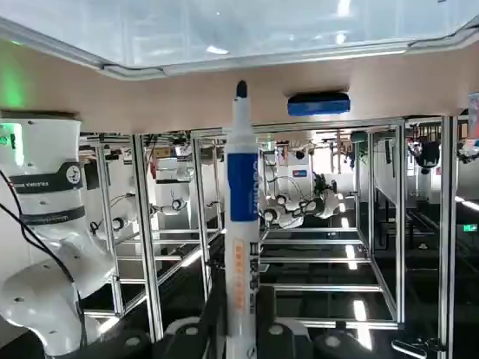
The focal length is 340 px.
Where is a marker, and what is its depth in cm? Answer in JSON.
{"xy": [239, 241], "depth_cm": 13.2}
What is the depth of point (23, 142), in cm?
60.9
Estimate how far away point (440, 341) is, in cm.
121.3
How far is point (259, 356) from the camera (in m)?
0.089
